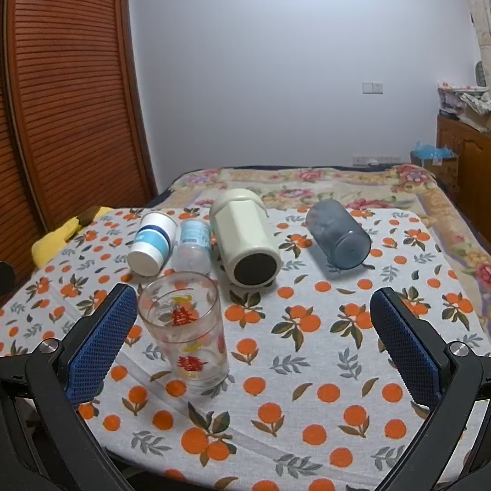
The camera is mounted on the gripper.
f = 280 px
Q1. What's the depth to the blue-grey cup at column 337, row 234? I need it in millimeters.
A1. About 356 millimeters

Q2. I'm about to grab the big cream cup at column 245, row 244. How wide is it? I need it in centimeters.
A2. About 7.1 centimeters

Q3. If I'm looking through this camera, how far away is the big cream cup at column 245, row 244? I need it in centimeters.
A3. About 33.0 centimeters

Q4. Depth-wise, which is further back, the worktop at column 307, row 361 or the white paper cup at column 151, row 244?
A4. The white paper cup

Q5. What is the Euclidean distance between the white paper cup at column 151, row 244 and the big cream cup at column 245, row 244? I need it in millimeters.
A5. About 146 millimeters

